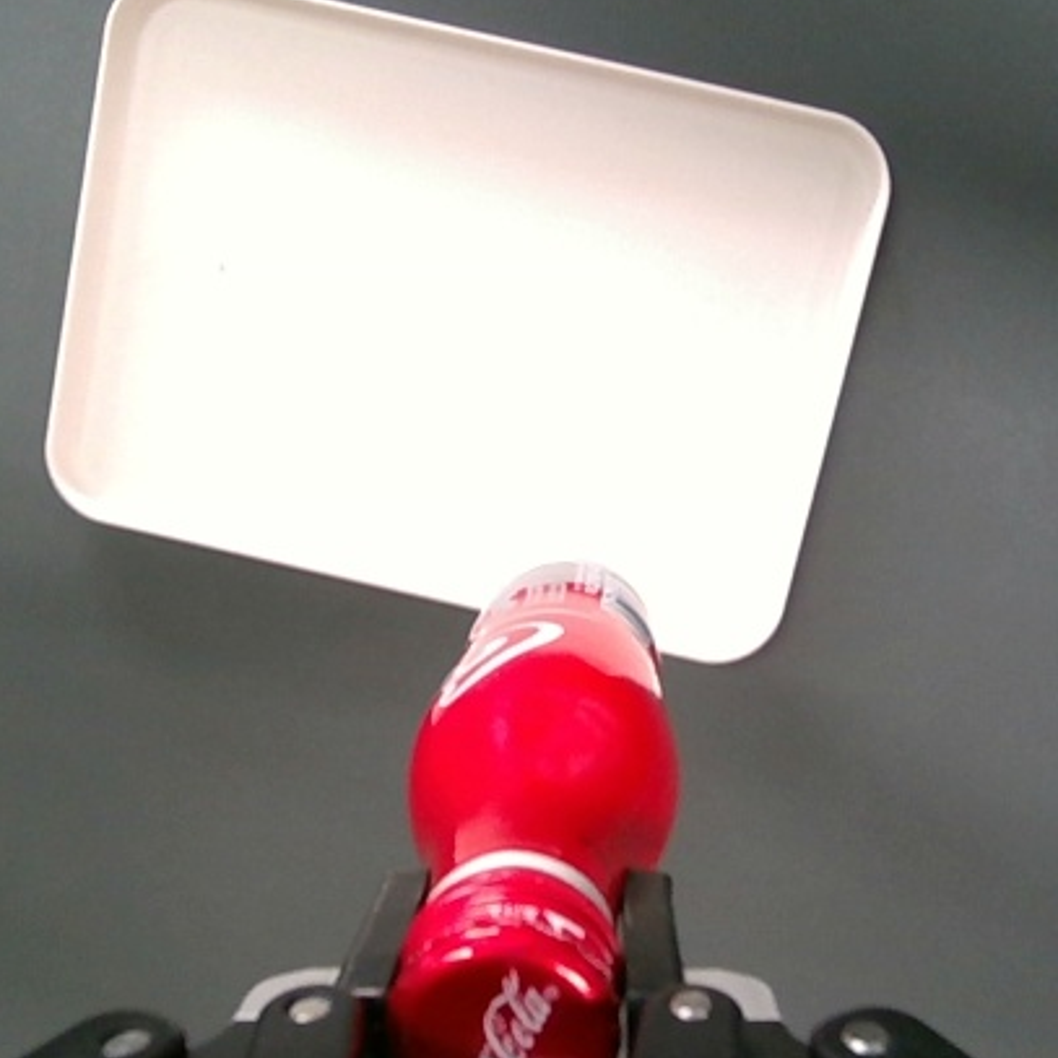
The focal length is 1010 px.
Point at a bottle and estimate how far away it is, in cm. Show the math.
Location: (544, 775)
Opposite edges: (416, 837), (657, 860)
Span in pixels = √((657 - 416)² + (860 - 837)²) = 242 px
Real span ≈ 4.0 cm
Depth = focal length · real span / span in pixels = 1010 · 4.0 / 242 = 16.7 cm
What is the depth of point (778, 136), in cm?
47.8
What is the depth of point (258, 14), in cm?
47.6
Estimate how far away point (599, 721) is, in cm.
16.3
